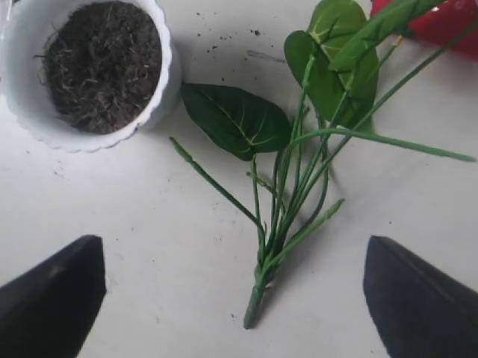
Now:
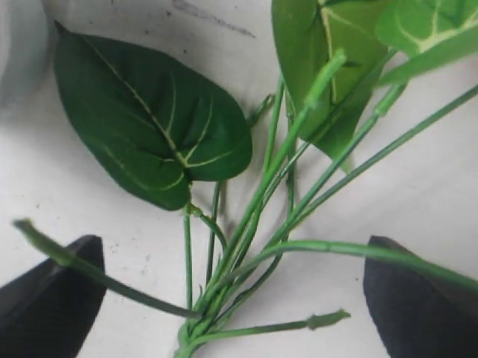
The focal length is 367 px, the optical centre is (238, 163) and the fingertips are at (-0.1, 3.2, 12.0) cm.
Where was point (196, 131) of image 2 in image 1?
[256, 126]
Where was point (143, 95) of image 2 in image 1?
[226, 109]
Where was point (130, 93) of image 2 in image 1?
[219, 109]
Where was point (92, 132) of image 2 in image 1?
[202, 121]
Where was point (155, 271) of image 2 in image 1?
[241, 222]
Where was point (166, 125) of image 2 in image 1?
[239, 123]
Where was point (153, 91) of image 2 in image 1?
[231, 107]
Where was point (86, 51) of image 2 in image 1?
[196, 91]
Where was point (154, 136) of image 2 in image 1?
[233, 128]
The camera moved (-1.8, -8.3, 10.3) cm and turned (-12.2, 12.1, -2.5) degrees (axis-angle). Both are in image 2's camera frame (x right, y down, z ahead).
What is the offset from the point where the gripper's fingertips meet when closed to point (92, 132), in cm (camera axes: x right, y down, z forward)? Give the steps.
In image 1: (202, 121)
Lens distortion: small
Without the rotation = (202, 121) rotated by (12.2, -12.1, 2.5) degrees = (120, 31)
Disparity in y = 31 − 132 = -101 px
Pixels from centre = 31 − 163 = -132 px
Depth = (focal length × move down − pixels from centre × move ahead) ÷ disparity = (367 × (-8.3) − (-132) × 10.3) ÷ (-101) = (-3046.1 − (-1359.6)) ÷ (-101) = -1686.5 ÷ (-101) = 16.7 cm
Right of the camera = (x − centre x) × depth ÷ focal length = (92 − 238) × 16.7 ÷ 367 = -6.6 cm
Down from the camera = (y − centre y) × depth ÷ focal length = (132 − 163) × 16.7 ÷ 367 = -1.4 cm
From the fingertips = (right, down, depth) − fingertips = (-6.6, -1.4, 16.7) − (-0.1, 3.2, 12.0) = (-6.5, -4.6, 4.7) cm
Would closing now pinch that exact spot? no
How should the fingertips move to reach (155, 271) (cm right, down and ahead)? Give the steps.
In image 1: (241, 222)
Lens distortion: small
Without the rotation = (241, 222) rotated by (12.2, -12.1, 2.5) degrees = (162, 142)
Disparity in y = 142 − 271 = -129 px
Pixels from centre = 142 − 163 = -21 px
Depth = (focal length × move down − pixels from centre × move ahead) ÷ disparity = (367 × (-8.3) − (-21) × 10.3) ÷ (-129) = (-3046.1 − (-216.3)) ÷ (-129) = -2829.8 ÷ (-129) = 21.9 cm
Right of the camera = (x − centre x) × depth ÷ focal length = (155 − 238) × 21.9 ÷ 367 = -5.0 cm
Down from the camera = (y − centre y) × depth ÷ focal length = (271 − 163) × 21.9 ÷ 367 = 6.4 cm
From the fingertips = (right, down, depth) − fingertips = (-5.0, 6.4, 21.9) − (-0.1, 3.2, 12.0) = (-4.9, 3.2, 9.9) cm
Would closing now pinch that exact spot? no
